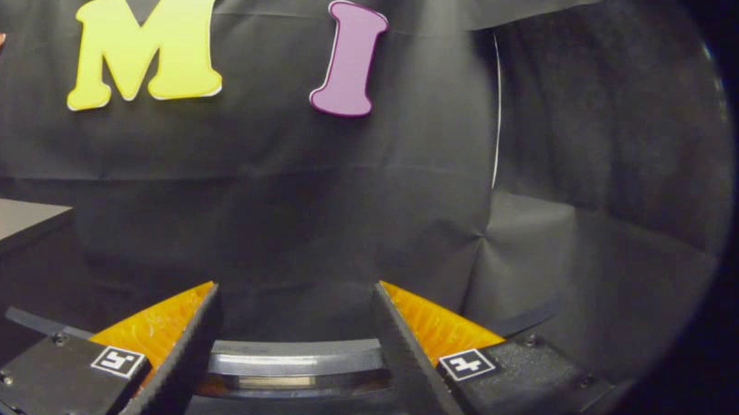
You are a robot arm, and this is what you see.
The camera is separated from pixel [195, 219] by 532 mm.
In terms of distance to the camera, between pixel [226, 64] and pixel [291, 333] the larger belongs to pixel [291, 333].
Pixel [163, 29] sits 352 mm from the camera.
